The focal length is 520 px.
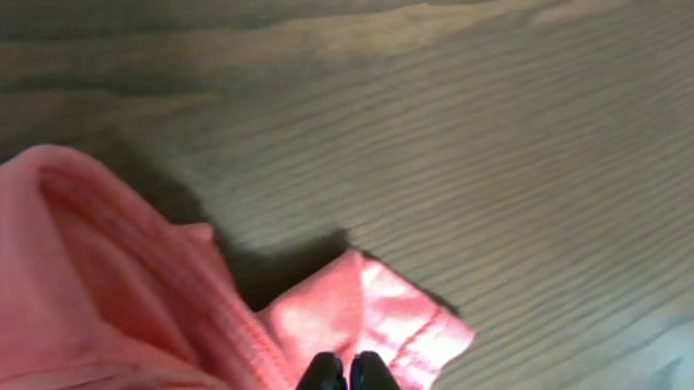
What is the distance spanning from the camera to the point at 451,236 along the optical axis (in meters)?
0.21

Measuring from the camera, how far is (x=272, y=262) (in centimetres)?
18.1

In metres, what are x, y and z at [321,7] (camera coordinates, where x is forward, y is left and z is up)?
(0.187, 0.009, 0.069)

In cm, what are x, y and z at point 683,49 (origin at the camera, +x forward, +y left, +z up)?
(26.2, -17.3, 7.5)

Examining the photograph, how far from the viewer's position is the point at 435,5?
0.20 meters

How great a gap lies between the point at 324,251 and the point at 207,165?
0.05 metres

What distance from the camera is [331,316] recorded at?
0.562 ft

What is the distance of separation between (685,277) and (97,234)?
27.7 cm

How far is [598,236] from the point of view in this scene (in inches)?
9.45

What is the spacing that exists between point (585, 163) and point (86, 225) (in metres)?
0.21

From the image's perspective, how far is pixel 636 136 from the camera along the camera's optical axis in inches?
9.80

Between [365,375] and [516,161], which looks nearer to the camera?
[365,375]

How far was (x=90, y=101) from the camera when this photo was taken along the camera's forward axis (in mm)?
158

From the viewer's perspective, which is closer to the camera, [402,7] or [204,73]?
[204,73]

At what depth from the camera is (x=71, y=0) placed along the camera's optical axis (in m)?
0.16

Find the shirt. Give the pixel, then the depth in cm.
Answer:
[78, 324], 12.8 cm

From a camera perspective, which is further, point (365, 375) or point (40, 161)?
point (40, 161)

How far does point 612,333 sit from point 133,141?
0.748 feet
